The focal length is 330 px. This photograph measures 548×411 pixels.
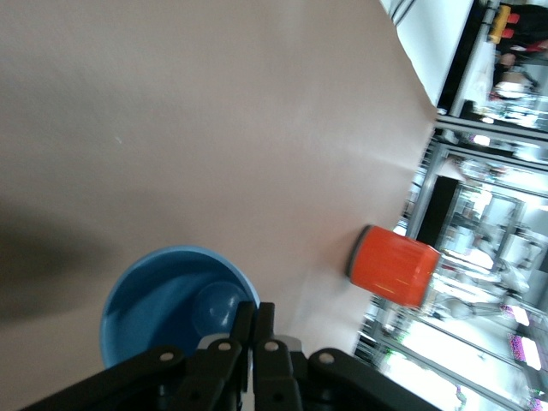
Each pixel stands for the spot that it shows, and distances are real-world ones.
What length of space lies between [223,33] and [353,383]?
0.31 meters

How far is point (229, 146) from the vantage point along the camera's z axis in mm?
365

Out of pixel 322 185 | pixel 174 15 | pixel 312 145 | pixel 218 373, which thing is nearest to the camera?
pixel 218 373

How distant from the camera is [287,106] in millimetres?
429

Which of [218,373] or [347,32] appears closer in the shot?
[218,373]

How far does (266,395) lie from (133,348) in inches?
5.27

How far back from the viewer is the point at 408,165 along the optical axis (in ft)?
3.79

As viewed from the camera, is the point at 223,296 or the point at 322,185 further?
the point at 322,185

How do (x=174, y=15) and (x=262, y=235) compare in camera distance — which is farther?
(x=262, y=235)

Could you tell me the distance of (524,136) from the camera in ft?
3.42

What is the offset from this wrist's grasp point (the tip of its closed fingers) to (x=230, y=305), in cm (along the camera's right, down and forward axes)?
(-2.3, 0.8, 7.9)

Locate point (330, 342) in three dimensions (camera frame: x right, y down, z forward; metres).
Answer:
(0.163, 0.407, 1.012)

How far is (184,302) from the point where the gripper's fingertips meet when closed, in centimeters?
8.0

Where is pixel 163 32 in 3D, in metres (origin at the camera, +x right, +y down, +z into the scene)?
(-0.088, -0.139, 0.258)

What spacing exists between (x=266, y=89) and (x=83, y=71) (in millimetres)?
207

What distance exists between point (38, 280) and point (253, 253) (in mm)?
276

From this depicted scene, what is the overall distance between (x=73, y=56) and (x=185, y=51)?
0.304 feet

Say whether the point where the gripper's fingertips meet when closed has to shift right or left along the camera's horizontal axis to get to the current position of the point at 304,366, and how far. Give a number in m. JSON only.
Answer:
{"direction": "right", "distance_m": 0.020}

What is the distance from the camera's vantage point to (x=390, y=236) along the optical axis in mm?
872

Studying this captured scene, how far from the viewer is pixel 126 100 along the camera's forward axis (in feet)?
0.82

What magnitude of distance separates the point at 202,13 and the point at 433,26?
0.82 m

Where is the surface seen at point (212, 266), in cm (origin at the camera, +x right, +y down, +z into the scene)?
(-4.1, 3.7, 21.5)

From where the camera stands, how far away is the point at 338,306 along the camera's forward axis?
969mm

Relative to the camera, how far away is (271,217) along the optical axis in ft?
1.59

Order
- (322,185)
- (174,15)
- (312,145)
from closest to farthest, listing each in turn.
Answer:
(174,15) < (312,145) < (322,185)

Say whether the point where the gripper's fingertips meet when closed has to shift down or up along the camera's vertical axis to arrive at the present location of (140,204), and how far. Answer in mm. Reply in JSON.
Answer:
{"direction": "up", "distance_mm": 67}

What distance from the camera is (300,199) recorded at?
543 mm
